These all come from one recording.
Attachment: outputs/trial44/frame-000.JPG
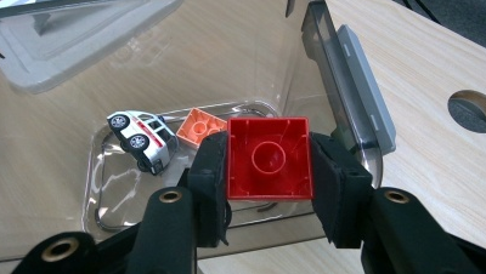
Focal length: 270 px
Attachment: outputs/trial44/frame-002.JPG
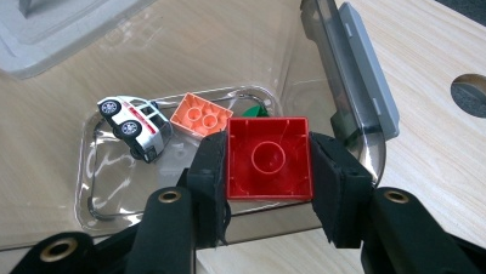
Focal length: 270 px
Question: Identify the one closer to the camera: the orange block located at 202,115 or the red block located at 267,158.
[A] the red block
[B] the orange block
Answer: A

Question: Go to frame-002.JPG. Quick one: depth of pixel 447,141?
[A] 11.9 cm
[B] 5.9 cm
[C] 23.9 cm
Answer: C

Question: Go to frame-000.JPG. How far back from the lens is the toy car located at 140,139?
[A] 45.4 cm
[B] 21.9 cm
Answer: B

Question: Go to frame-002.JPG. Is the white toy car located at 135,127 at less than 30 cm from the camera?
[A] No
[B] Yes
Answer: B

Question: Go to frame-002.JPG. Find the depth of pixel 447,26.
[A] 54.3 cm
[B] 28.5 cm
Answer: B

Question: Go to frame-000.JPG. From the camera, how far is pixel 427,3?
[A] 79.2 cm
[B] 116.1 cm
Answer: B

